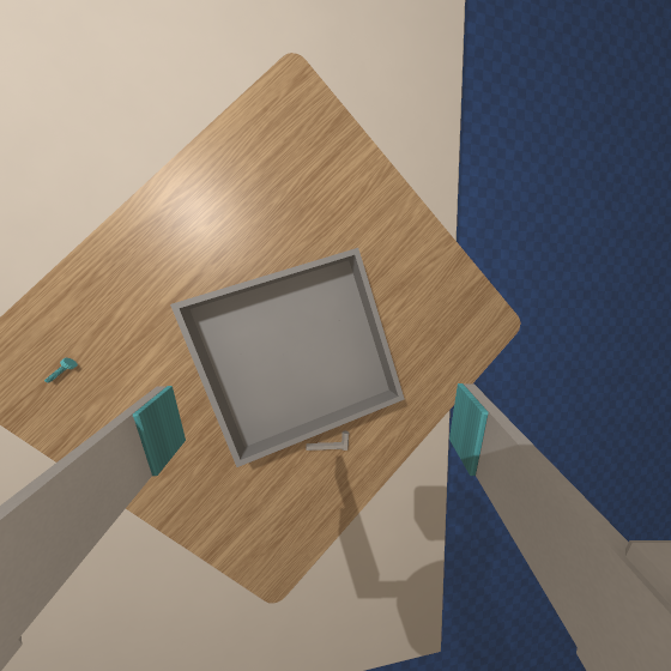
[INFO] the hex key located at (x=331, y=445) range from camera: 31 cm
[INFO] the spot at pixel (x=439, y=282) range from camera: 32 cm
[INFO] the tray located at (x=290, y=354) range from camera: 29 cm
[INFO] the bolt located at (x=65, y=366) range from camera: 25 cm
[INFO] the spot at pixel (x=460, y=195) range from camera: 106 cm
[INFO] the spot at pixel (x=487, y=52) range from camera: 103 cm
[INFO] greater camera distance (the spot at pixel (x=430, y=2), the spot at pixel (x=598, y=234)): the spot at pixel (x=598, y=234)
